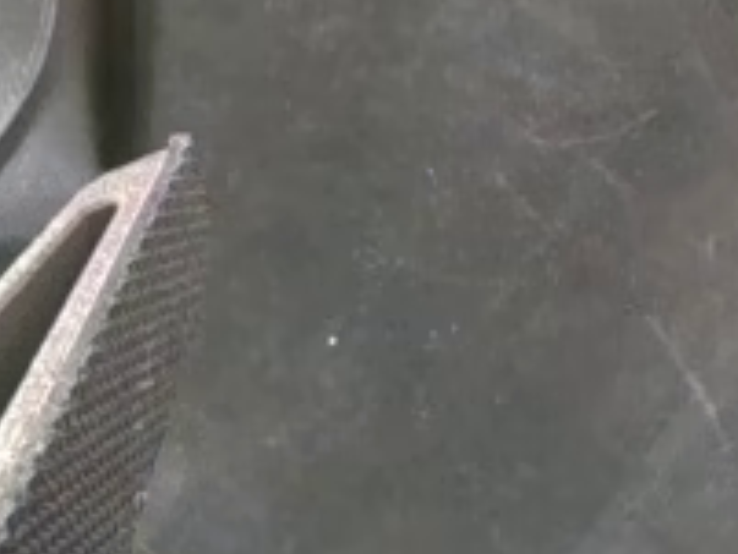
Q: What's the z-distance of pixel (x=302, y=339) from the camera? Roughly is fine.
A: The depth is 29 cm.
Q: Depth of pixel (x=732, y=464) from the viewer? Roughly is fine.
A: Maybe 25 cm.
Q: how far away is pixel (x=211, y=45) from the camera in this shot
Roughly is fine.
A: Somewhere near 31 cm.
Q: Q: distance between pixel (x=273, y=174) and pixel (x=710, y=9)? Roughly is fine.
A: It comes to 11 cm.
